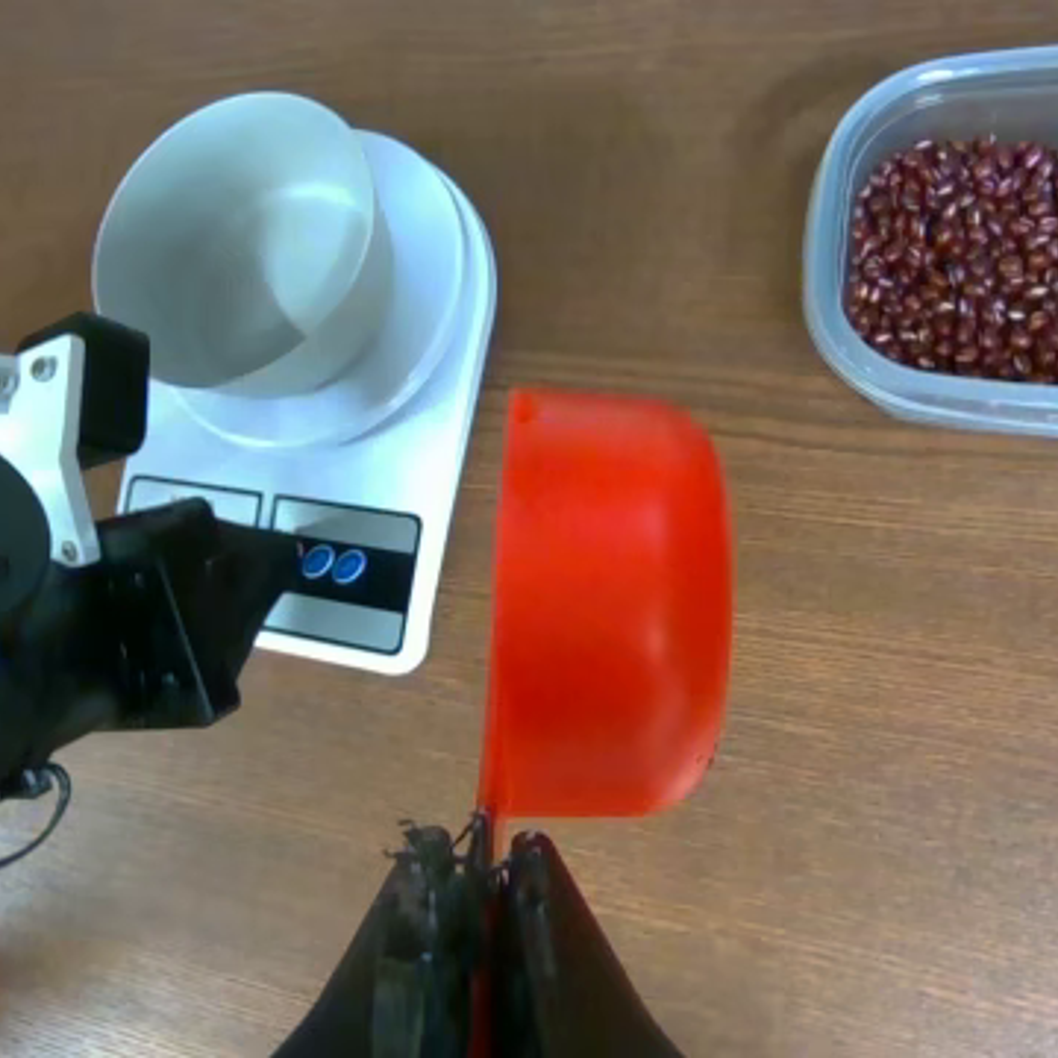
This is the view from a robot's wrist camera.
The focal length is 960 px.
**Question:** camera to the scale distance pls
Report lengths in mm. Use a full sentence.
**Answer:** Relative to the camera, the scale sits at a depth of 391 mm.

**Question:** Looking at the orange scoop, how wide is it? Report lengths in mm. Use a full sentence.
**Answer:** The orange scoop is approximately 25 mm in width.

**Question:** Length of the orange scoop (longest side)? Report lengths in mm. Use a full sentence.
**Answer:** Tip to tip, the orange scoop measures about 45 mm.

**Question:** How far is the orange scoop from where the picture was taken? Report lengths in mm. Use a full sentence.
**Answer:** Seen from the camera, the orange scoop lies at a depth of 94 mm.

